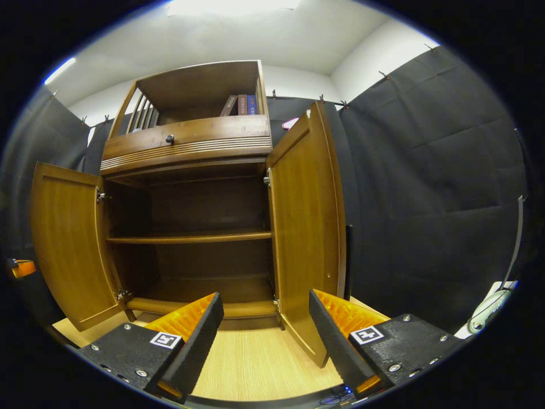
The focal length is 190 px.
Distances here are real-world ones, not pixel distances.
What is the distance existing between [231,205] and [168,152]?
397mm

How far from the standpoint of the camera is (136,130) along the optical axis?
0.52m

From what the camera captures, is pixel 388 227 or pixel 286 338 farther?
pixel 388 227

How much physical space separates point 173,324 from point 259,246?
0.74 metres

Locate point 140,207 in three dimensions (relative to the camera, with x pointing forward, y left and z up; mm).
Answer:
(633, 569, -12)

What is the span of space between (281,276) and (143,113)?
41.33 inches

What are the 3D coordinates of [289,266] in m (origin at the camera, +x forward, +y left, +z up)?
(0.371, -0.039, -0.153)

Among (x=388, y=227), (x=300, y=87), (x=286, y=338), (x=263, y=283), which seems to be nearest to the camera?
(x=286, y=338)

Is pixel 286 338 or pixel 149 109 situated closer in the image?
pixel 286 338

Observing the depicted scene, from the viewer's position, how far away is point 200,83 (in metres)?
0.66

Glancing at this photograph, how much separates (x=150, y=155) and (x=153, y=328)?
0.53 meters

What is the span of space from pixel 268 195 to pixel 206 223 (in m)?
0.40

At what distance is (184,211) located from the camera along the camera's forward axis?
748 mm

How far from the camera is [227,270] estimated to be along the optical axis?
0.77 meters

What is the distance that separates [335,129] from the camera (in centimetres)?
114.6

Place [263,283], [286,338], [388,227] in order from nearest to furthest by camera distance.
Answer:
[286,338] < [263,283] < [388,227]

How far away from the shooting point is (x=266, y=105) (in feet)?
1.71

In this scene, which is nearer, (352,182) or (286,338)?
(286,338)

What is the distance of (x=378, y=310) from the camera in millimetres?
836

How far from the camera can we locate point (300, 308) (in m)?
0.31

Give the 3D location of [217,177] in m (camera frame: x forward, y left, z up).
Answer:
(0.710, 0.225, 0.126)

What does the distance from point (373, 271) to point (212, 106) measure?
1.51 meters

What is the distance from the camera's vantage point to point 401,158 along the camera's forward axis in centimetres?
82.5
